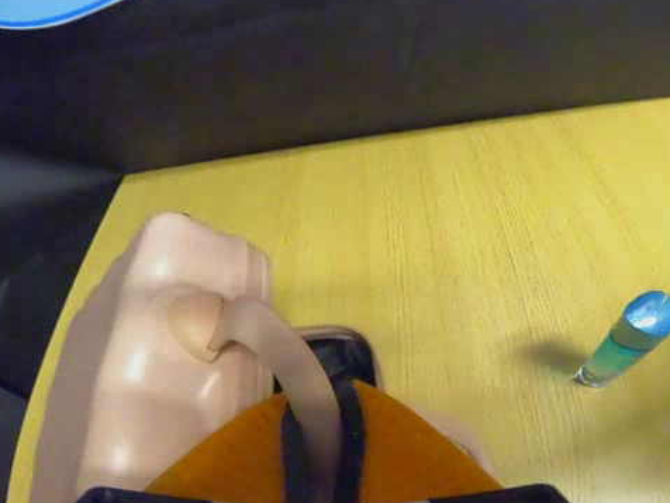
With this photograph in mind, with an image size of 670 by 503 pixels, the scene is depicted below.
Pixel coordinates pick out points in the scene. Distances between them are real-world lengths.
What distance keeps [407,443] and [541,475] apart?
30.0 cm

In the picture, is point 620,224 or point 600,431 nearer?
point 600,431

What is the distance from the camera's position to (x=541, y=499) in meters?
0.072

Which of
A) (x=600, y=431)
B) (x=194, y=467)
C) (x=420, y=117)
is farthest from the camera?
(x=420, y=117)

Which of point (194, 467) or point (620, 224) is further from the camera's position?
point (620, 224)

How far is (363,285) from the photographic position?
0.467 metres

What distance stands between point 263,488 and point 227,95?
0.467 m

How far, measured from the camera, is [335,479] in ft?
0.308

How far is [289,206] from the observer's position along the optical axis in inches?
21.76

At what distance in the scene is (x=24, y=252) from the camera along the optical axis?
0.641 meters

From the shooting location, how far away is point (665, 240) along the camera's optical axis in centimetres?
41.2

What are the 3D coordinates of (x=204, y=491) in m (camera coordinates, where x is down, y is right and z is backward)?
(0.061, -0.028, -0.085)

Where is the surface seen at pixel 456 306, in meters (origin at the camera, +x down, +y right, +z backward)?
(0.063, 0.117, -0.432)

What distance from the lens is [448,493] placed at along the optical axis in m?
0.084

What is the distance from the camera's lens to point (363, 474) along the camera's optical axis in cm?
9.5

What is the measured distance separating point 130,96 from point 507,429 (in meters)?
0.532

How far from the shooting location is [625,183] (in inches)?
18.50

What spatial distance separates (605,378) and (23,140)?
2.280ft

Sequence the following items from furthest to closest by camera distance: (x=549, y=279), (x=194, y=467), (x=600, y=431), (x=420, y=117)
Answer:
1. (x=420, y=117)
2. (x=549, y=279)
3. (x=600, y=431)
4. (x=194, y=467)

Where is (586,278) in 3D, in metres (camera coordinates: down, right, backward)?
(0.040, 0.253, -0.414)

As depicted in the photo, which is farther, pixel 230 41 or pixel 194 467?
pixel 230 41

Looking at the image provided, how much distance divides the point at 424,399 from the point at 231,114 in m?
0.402

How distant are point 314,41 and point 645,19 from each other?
1.330 ft
